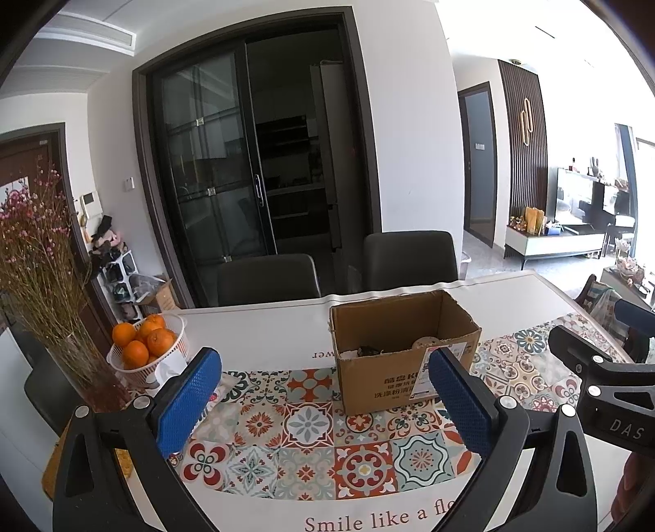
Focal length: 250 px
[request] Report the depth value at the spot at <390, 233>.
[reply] about 95.8 cm
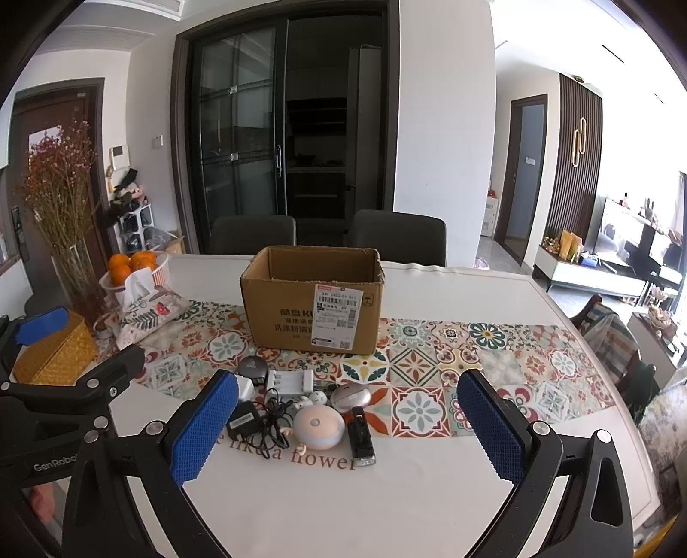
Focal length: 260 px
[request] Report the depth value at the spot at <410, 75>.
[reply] about 110.3 cm
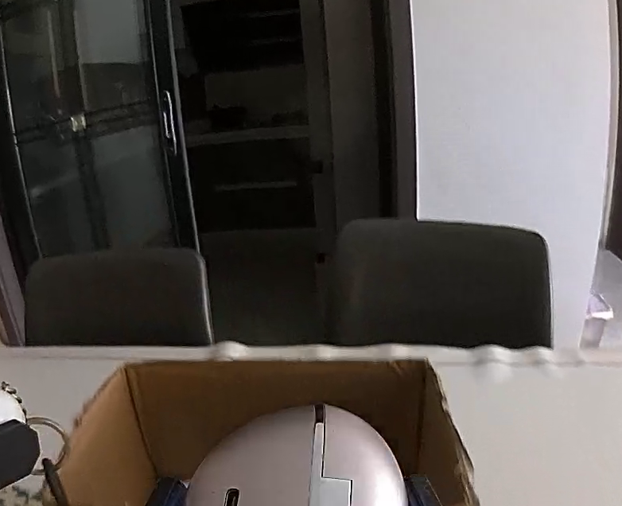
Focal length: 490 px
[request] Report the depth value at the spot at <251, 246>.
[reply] about 340.4 cm
